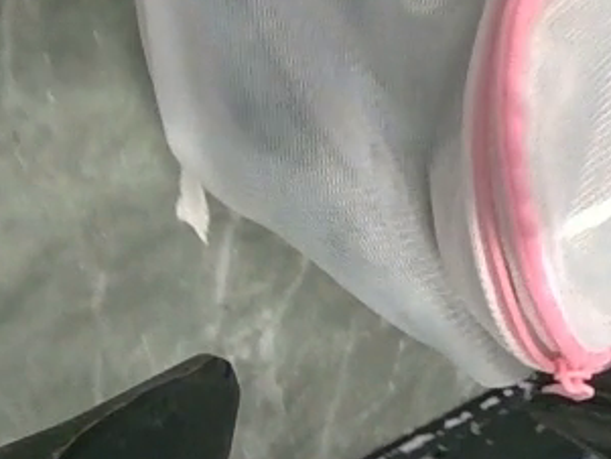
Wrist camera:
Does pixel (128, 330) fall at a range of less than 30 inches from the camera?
Yes.
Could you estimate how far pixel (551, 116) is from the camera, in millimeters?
Around 168 millimeters.
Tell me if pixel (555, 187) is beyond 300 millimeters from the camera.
No.
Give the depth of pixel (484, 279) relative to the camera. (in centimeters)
It's roughly 18.2 centimeters from the lens.
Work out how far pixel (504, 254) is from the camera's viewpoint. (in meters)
About 0.180 meters.
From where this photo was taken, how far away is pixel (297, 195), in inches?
8.4 inches.
